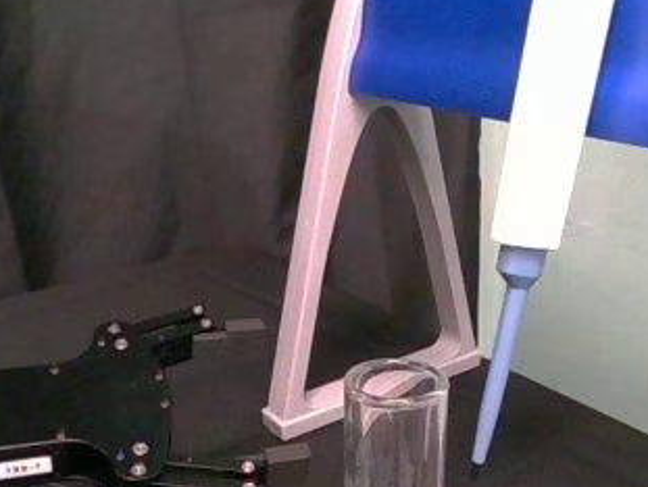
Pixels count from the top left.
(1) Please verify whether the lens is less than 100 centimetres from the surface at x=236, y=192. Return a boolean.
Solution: true
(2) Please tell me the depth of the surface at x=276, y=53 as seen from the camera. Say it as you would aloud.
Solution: eighty centimetres
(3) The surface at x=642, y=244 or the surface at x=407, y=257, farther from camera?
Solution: the surface at x=407, y=257
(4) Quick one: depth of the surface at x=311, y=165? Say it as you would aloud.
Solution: forty-nine centimetres
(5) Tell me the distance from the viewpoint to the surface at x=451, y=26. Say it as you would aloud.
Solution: forty centimetres
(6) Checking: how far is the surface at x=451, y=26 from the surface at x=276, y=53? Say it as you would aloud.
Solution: forty-two centimetres
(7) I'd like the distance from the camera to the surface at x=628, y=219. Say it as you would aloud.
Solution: eighty-three centimetres
